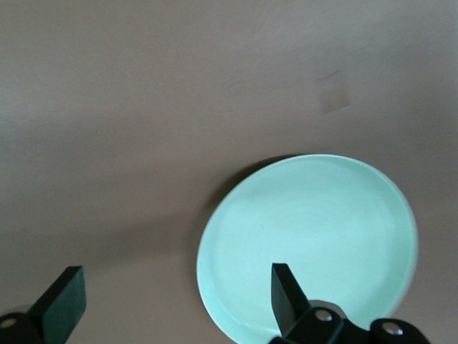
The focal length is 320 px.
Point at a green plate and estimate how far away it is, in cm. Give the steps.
Location: (320, 234)
Edges: (196, 261), (416, 230)
Size in pixels = √((416 - 196)² + (261 - 230)²) = 222 px
True size ≈ 19.0 cm
Distance = focal length × true size / size in pixels = 320 × 19.0 / 222 = 27.4 cm
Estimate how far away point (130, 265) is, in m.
0.264
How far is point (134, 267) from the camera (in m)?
0.264
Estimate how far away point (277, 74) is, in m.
0.243
